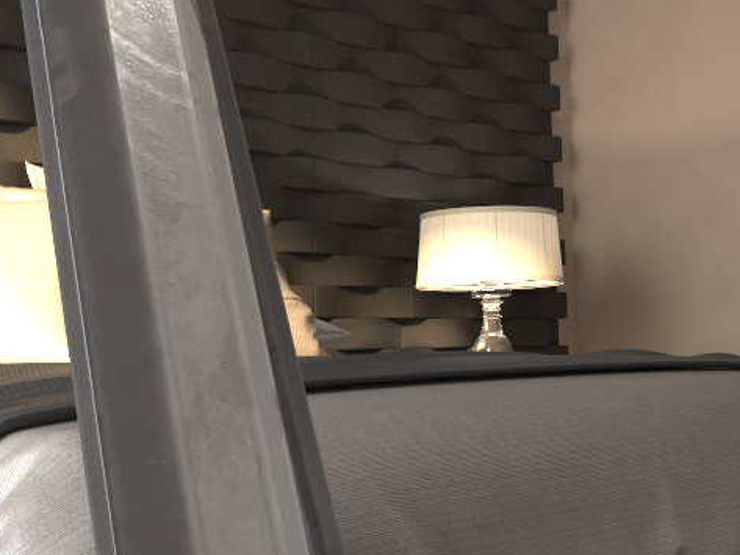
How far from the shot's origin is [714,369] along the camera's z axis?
2584mm

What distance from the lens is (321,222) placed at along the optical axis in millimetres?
4435

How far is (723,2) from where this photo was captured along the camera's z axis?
486cm

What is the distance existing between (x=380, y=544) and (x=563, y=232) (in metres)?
3.84

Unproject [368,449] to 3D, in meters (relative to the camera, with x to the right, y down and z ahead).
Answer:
(0.00, 0.20, 1.70)

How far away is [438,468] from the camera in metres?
1.73

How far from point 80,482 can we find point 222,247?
1238 millimetres

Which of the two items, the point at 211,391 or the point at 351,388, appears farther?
the point at 351,388

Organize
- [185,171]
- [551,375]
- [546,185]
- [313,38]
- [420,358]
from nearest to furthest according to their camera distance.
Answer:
[185,171]
[551,375]
[420,358]
[313,38]
[546,185]

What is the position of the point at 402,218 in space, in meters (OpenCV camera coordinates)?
(0.11, -0.20, 4.72)

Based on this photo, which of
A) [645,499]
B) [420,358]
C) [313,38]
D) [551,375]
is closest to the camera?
[645,499]

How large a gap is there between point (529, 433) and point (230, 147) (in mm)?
1467

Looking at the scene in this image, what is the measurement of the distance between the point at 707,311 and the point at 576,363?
2.76 meters

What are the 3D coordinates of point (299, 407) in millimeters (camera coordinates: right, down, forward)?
(-22, 43, 481)

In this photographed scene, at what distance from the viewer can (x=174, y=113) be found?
34cm

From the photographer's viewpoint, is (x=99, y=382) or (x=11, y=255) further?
(x=11, y=255)

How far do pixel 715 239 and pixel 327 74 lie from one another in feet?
4.94

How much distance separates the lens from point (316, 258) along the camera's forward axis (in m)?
4.46

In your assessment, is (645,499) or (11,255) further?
(11,255)

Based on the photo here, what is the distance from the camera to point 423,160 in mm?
4773

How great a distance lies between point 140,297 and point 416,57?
14.8 ft

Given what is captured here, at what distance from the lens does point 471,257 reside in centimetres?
417

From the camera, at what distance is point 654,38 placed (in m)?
5.10
